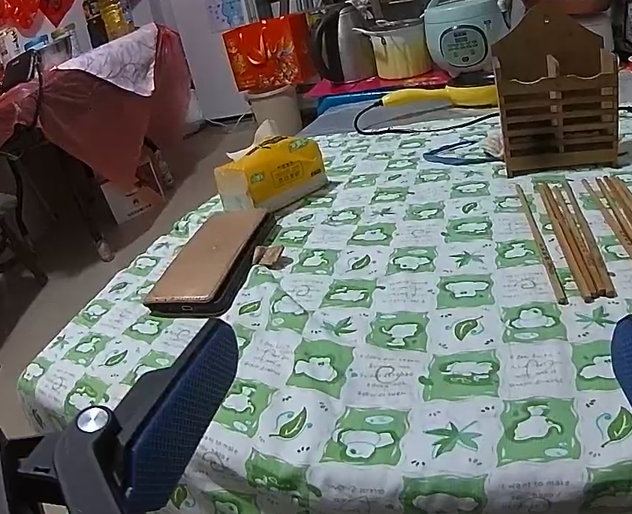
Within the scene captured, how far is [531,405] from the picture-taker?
0.233 metres

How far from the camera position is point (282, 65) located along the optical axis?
2.104 metres

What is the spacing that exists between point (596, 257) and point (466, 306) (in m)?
0.119

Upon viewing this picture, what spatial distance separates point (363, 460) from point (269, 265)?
0.248 metres

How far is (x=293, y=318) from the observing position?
0.363 metres

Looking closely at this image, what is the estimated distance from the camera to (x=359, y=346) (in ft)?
1.043

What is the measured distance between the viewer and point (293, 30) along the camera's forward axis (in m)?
2.009

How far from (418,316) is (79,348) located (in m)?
0.309

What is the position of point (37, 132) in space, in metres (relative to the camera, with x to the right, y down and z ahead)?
(-1.036, -0.387, 1.414)

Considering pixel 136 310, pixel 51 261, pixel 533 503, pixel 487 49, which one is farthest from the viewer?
pixel 51 261

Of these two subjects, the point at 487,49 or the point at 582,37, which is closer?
the point at 582,37

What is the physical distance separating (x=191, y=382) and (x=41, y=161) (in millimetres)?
2382

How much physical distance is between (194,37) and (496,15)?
2.164 meters

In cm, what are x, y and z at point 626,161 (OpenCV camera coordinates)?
(37.4, -11.0, 46.1)

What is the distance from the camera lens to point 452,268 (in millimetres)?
379

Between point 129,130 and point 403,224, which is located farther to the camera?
point 129,130

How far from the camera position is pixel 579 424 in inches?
8.21

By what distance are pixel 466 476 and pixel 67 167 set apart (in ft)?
6.478

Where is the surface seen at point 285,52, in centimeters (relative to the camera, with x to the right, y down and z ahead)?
(-17.8, -95.6, 206.1)

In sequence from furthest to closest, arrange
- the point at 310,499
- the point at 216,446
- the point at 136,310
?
the point at 136,310
the point at 216,446
the point at 310,499

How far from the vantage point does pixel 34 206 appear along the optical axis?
6.777 feet

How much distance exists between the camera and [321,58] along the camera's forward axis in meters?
1.202
